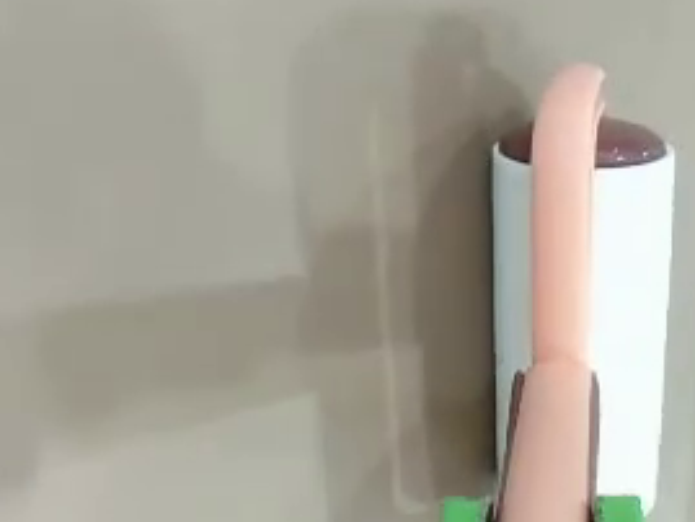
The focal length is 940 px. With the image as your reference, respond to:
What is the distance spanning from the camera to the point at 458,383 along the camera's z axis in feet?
0.81

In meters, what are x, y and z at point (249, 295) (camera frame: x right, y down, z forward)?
(-0.020, 0.007, 0.190)

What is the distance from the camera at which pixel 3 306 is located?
15.2 centimetres

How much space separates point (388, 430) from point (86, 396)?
8.7 centimetres

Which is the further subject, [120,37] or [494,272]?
[494,272]

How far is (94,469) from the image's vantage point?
17.1 cm

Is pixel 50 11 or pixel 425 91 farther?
pixel 425 91

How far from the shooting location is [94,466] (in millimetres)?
171

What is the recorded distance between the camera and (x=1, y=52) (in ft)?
0.47

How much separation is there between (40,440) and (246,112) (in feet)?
0.24

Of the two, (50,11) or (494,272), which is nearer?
(50,11)

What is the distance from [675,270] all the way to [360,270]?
16.4 cm

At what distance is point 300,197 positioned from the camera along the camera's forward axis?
194 mm

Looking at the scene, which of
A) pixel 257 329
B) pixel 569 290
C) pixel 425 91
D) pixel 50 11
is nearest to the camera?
pixel 50 11

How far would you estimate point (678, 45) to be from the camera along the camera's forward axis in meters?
0.29

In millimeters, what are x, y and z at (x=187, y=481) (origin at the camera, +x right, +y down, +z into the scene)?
(-34, 44, 187)

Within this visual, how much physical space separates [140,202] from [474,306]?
107mm

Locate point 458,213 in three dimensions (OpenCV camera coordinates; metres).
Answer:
(0.027, -0.012, 0.233)

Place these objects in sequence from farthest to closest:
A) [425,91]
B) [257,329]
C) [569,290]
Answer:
[425,91] → [257,329] → [569,290]

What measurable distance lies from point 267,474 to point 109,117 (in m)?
0.09

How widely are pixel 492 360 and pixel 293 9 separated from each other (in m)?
0.12

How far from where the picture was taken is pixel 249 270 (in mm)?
189

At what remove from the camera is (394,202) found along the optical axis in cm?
21.5
